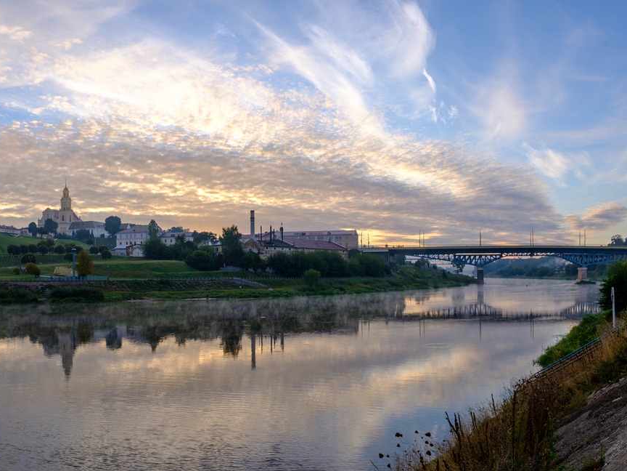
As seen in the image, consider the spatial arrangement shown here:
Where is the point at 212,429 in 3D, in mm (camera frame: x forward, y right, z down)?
(15236, -2597, 4971)

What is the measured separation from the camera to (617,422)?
9600 mm

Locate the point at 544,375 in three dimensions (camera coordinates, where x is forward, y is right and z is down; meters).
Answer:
(16.85, 6.17, 3.76)

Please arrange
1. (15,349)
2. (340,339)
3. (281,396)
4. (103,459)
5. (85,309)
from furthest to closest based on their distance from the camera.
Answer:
(85,309) → (340,339) → (15,349) → (281,396) → (103,459)

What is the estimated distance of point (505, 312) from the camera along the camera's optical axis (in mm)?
53991

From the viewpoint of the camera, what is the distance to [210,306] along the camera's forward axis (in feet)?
186

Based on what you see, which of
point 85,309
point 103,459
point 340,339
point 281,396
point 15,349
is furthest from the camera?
point 85,309

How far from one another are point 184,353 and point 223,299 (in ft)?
126

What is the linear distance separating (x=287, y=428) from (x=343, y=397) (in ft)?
12.3

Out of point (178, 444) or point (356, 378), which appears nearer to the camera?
point (178, 444)

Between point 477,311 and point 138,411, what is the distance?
43.7 m

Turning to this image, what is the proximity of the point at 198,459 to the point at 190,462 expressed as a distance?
0.24 metres

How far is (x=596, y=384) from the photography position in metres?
14.3

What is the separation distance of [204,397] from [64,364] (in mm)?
8981

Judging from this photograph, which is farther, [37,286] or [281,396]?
[37,286]

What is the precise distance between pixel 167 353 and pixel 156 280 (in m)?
44.9

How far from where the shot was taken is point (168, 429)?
1505 centimetres

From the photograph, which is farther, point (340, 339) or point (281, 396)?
point (340, 339)

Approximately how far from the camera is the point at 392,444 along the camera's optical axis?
14.4 metres

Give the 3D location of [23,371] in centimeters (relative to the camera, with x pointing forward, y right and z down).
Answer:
(2268, -1136, 535)

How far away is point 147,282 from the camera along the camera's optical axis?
2752 inches

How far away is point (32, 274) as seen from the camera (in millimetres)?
71773

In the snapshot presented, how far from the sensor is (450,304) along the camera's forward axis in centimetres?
6675
